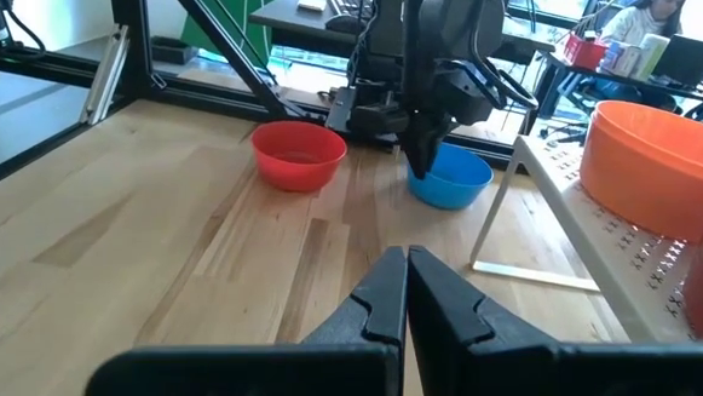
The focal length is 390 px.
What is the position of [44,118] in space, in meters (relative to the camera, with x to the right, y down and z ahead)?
(-0.406, -0.106, 0.535)

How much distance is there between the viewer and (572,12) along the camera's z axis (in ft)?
9.633

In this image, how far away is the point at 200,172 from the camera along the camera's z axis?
0.491m

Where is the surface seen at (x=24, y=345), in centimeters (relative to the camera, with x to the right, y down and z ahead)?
(-22.3, 10.1, 27.9)

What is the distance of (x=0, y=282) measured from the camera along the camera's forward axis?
1.039 feet

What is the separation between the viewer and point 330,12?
1207 mm

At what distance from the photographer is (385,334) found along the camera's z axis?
0.060 metres

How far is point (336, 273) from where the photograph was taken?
384mm

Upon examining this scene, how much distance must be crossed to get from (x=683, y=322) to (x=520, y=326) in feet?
0.544

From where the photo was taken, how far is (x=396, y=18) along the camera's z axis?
552 millimetres

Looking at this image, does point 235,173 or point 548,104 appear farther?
point 548,104

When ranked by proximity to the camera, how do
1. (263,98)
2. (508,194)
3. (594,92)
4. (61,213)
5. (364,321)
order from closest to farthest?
(364,321), (61,213), (508,194), (263,98), (594,92)

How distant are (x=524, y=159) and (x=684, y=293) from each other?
0.167 m

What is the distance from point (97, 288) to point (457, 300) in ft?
1.126

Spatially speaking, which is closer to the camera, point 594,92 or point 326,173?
point 326,173

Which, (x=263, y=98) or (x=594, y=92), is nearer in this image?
(x=263, y=98)

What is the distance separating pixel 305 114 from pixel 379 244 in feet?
0.978

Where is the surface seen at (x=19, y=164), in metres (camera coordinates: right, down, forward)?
(-0.362, -0.037, 0.444)

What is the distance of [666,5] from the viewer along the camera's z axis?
2.301 m

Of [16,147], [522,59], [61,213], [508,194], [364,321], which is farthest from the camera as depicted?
[522,59]

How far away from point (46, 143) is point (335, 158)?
34.7 centimetres

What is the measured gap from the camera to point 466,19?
336mm

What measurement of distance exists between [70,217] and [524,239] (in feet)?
1.633
